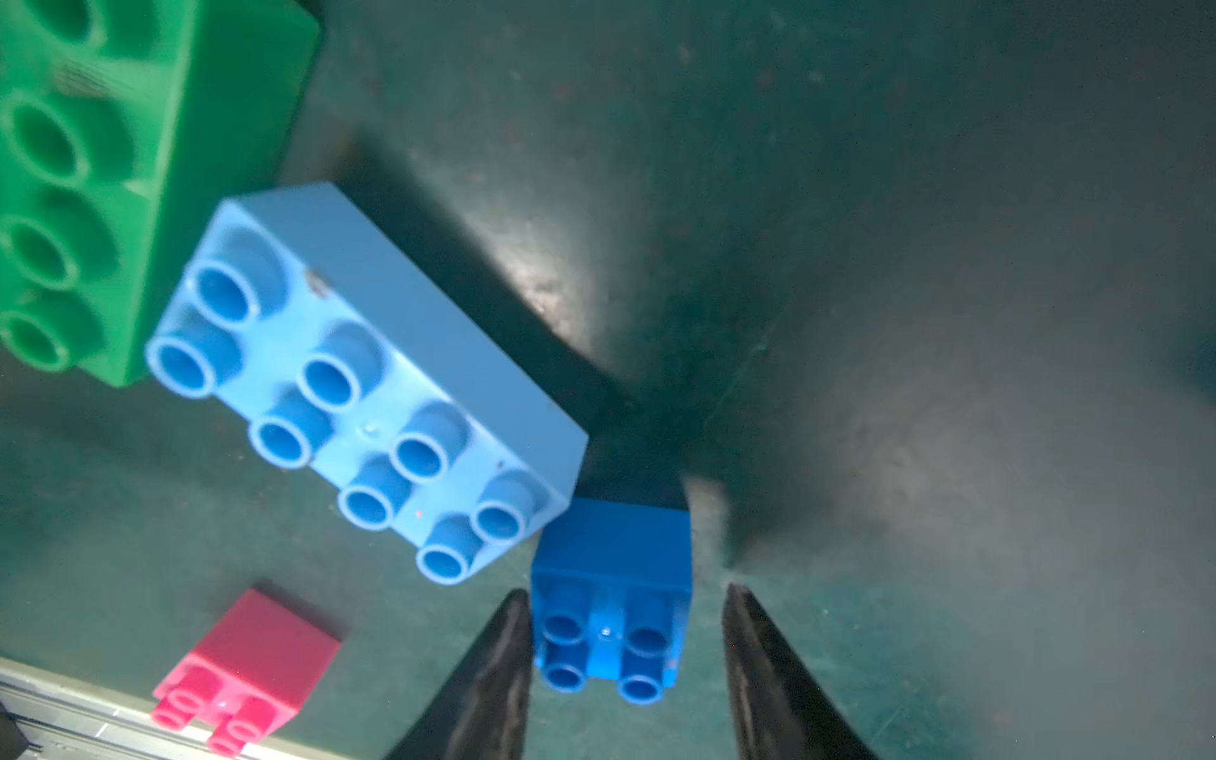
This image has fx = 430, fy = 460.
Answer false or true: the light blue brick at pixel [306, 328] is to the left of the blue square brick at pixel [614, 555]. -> true
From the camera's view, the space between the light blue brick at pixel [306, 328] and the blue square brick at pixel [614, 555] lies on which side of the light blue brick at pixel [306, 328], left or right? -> right
